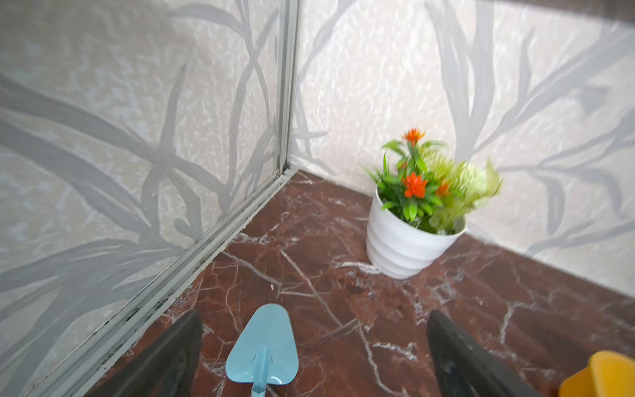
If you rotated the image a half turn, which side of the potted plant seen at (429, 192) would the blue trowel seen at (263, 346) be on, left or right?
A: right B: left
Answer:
A: right
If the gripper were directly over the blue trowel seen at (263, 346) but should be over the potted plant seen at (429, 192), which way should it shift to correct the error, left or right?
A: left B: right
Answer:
B: right
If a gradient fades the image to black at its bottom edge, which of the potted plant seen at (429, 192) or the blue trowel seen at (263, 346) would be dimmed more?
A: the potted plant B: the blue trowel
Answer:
B: the blue trowel
